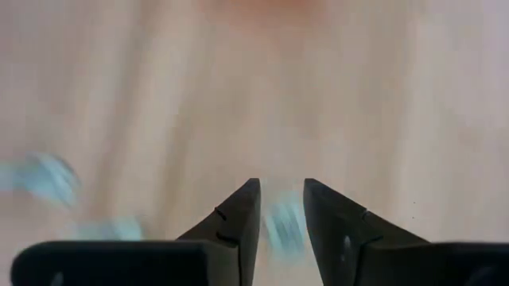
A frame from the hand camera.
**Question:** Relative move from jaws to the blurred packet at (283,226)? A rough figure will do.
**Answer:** 0.01 m right; 0.08 m down; 0.08 m forward.

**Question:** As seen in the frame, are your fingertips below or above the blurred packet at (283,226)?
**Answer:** Above.

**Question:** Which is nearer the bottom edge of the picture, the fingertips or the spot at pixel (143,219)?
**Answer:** The spot at pixel (143,219).

